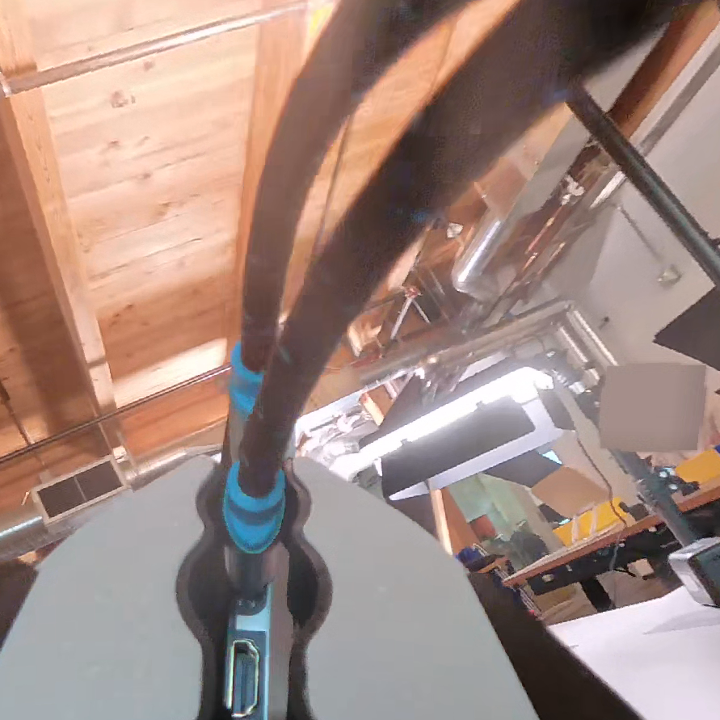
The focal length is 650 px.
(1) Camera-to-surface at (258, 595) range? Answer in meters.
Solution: around 0.123 meters
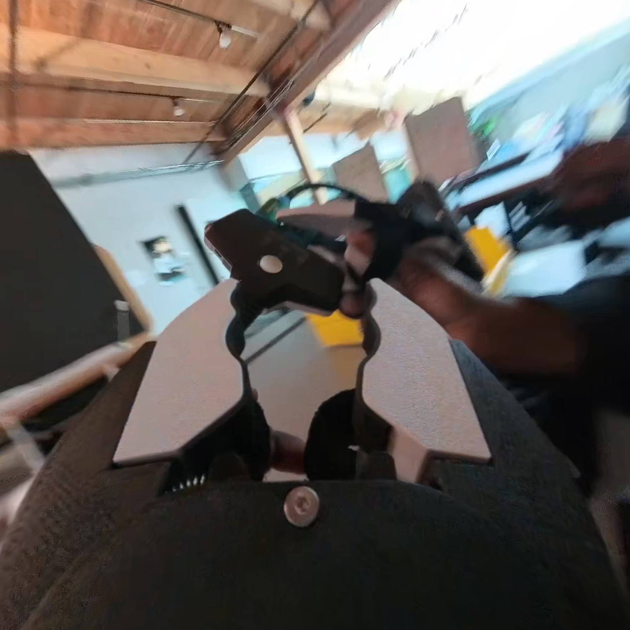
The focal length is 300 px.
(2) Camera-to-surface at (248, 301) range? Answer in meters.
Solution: around 0.148 meters
